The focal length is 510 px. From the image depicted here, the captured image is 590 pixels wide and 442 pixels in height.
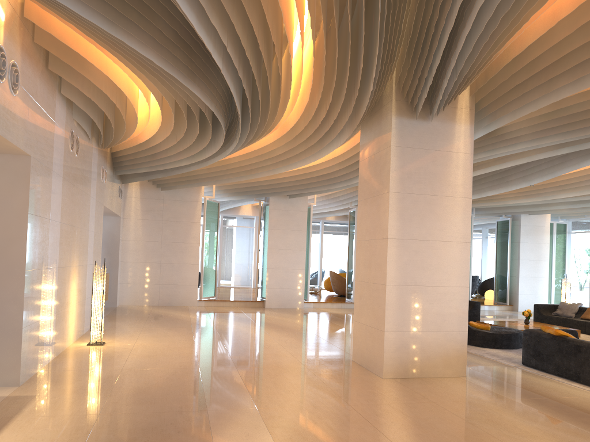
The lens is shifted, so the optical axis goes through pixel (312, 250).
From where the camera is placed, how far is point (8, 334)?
5.71 metres

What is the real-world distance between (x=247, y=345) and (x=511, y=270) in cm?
1307

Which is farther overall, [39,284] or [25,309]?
[39,284]

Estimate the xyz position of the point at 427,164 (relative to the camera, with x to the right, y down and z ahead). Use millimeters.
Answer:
(1578, -1175, 7006)

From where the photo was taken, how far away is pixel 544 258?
18.7m

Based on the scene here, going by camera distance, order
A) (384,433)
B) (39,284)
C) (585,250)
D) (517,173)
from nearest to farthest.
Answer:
(384,433) → (39,284) → (517,173) → (585,250)

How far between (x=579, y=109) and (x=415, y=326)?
12.4 feet

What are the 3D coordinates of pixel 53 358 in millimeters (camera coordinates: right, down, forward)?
(-3687, 1546, 7279)

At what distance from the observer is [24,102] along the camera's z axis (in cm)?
546

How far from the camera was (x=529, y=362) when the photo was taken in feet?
25.8

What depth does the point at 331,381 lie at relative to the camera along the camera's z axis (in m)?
6.52

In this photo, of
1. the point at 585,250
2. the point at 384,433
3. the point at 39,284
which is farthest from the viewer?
the point at 585,250

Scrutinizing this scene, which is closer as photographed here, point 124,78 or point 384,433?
point 384,433

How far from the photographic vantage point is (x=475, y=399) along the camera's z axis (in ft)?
19.5

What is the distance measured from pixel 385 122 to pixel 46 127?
14.4 feet

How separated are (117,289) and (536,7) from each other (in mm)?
13072

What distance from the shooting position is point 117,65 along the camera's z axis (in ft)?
23.7

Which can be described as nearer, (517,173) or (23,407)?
(23,407)

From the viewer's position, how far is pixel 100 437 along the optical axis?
4248mm

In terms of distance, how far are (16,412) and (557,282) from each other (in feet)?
62.2

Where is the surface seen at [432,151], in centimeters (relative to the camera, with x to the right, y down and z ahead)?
(165, -137, 703)

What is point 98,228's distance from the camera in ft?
35.5

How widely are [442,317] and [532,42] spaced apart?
3577 millimetres
